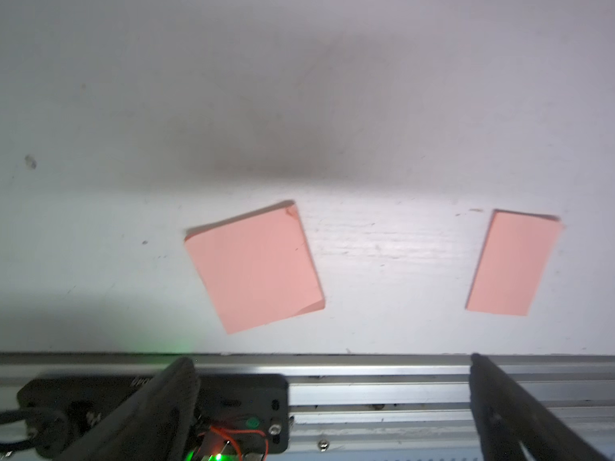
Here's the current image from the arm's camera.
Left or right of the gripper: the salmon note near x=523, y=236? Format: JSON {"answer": "right"}
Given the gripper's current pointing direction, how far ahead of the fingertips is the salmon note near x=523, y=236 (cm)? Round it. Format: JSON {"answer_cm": 11}
